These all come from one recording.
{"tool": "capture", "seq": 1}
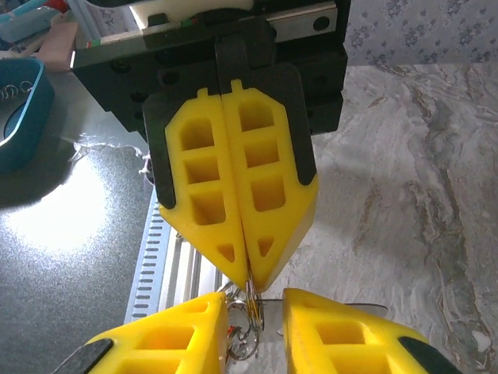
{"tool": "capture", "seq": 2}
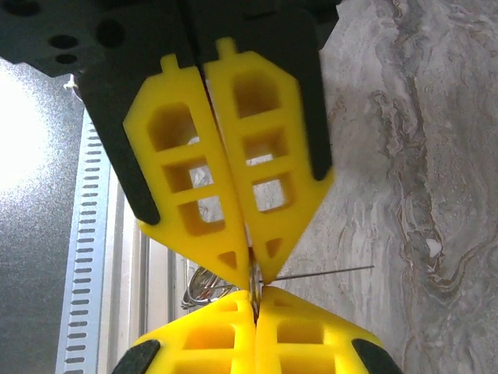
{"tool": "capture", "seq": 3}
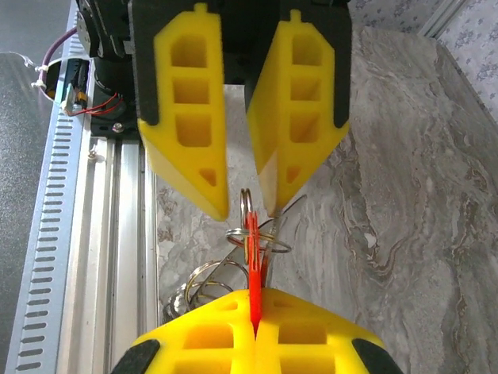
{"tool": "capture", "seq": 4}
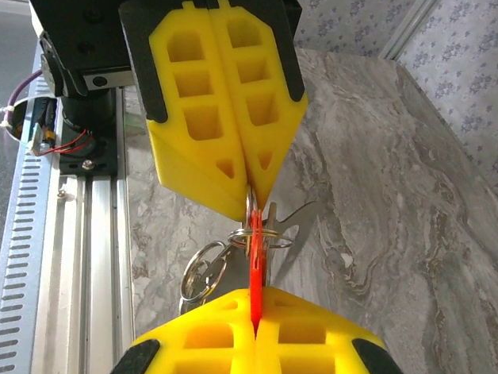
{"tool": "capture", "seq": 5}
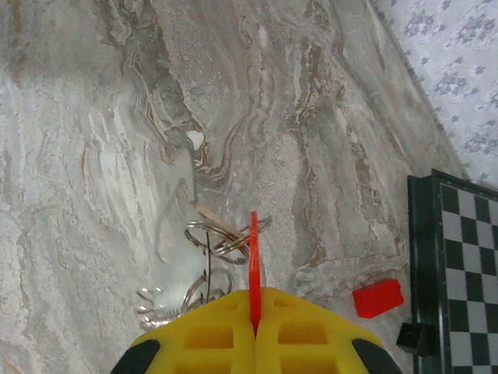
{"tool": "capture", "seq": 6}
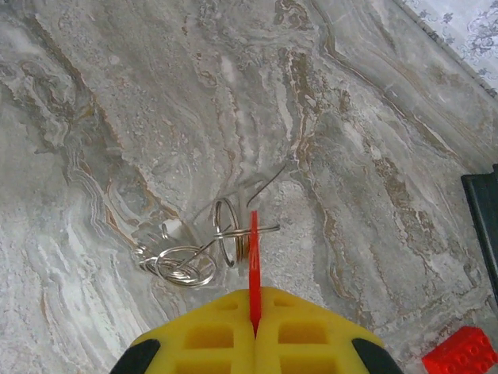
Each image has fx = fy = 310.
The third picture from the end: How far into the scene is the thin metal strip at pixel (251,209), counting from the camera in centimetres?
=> 9.2 cm
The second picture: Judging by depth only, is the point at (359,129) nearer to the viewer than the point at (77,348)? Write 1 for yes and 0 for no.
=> 0
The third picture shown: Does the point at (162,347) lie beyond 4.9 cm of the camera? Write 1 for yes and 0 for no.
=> 1
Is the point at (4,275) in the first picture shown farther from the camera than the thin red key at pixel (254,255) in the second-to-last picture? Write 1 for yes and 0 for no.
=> 1
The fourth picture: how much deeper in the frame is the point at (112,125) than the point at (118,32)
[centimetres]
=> 33.5 cm
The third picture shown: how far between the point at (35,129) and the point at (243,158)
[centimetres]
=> 27.1 cm
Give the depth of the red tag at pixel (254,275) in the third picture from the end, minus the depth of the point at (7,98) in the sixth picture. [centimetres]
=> -19.8 cm
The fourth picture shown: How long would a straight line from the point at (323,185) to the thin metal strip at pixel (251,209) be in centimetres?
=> 43.9 cm
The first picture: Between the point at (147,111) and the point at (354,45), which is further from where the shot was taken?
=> the point at (354,45)
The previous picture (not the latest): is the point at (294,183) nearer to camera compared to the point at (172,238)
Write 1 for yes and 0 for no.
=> 0
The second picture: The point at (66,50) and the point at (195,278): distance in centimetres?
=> 28.4 cm
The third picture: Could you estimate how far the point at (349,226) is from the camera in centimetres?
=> 43.9 cm
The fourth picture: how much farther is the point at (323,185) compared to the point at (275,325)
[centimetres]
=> 44.3 cm
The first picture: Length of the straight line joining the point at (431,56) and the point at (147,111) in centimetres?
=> 78.4 cm
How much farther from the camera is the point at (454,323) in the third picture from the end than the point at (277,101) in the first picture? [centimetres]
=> 33.5 cm
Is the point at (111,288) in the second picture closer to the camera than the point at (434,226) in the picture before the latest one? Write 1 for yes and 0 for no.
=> 1
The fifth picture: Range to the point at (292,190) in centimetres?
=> 37.7 cm
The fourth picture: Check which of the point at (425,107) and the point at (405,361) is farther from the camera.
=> the point at (425,107)
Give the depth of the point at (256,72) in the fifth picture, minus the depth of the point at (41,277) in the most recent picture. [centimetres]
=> 14.7 cm
